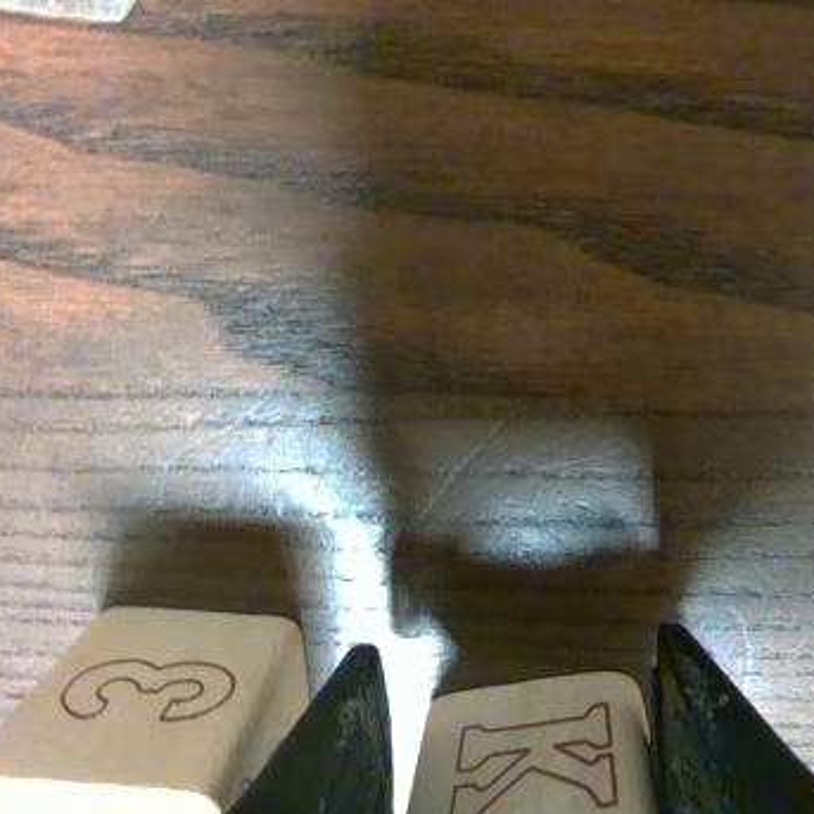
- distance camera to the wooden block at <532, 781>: 8 cm
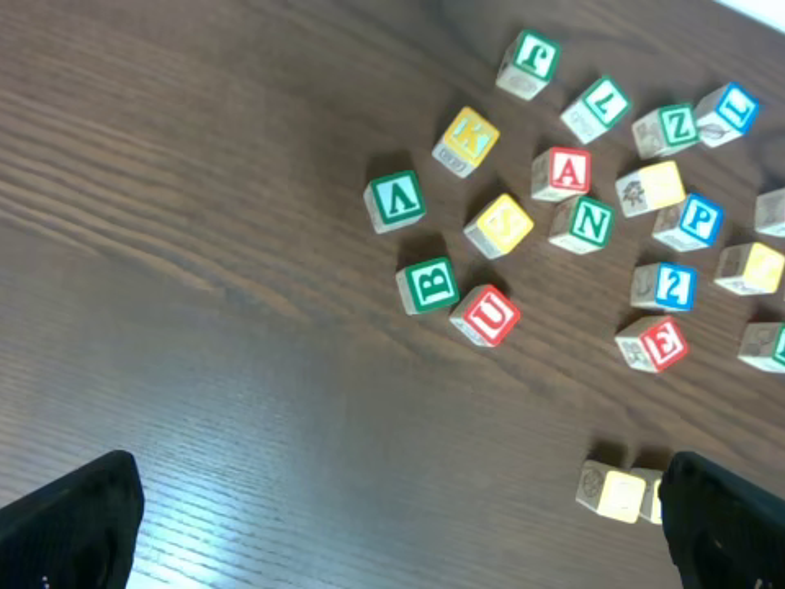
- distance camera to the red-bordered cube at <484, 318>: 35 cm
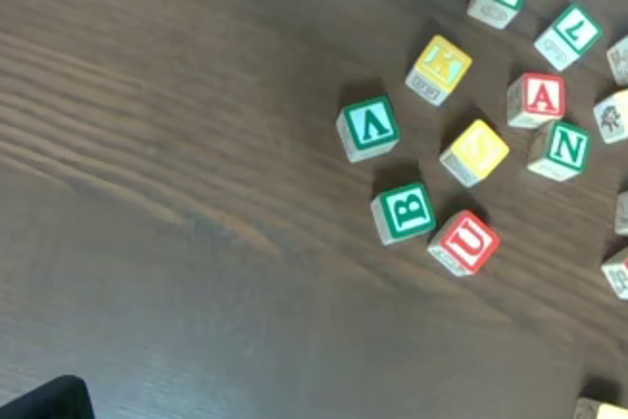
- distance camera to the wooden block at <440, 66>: 41 cm
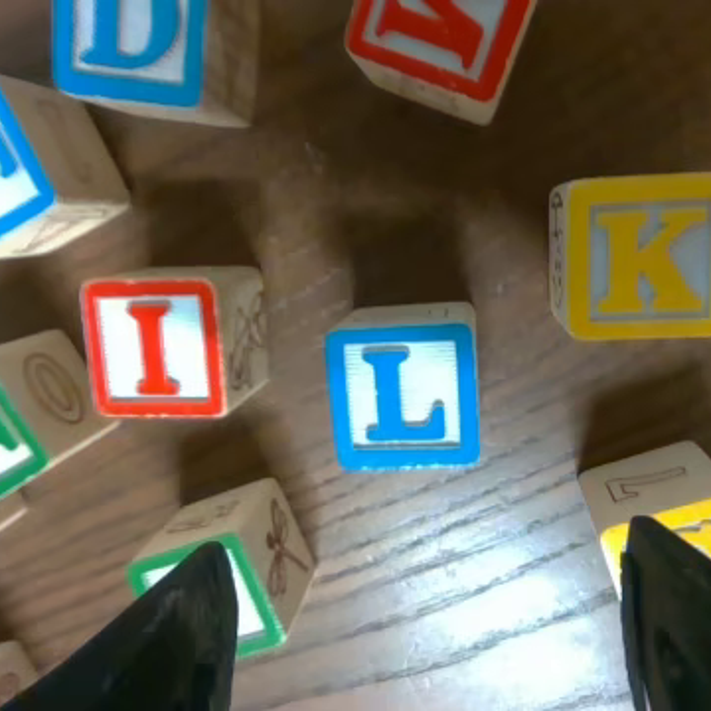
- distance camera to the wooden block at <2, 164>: 13 cm
